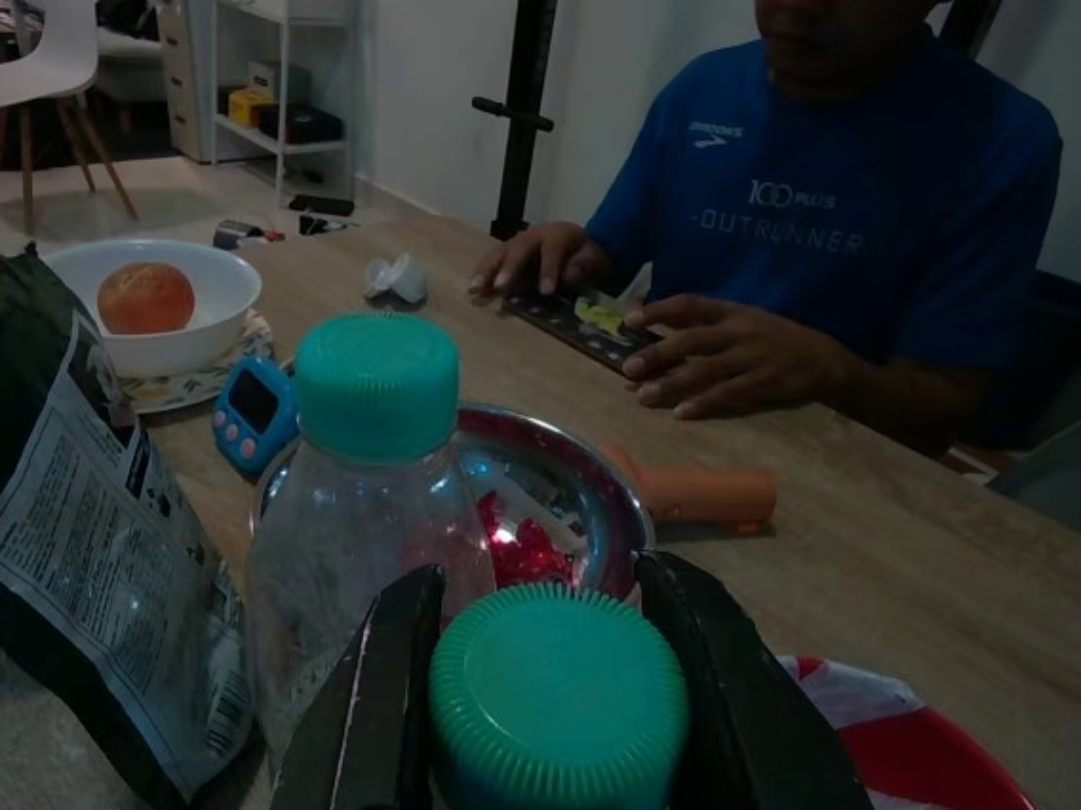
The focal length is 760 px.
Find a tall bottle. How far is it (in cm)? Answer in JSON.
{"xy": [373, 495], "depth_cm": 13.5}
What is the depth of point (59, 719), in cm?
29.3
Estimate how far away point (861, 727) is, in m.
0.287
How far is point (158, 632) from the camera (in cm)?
23.7
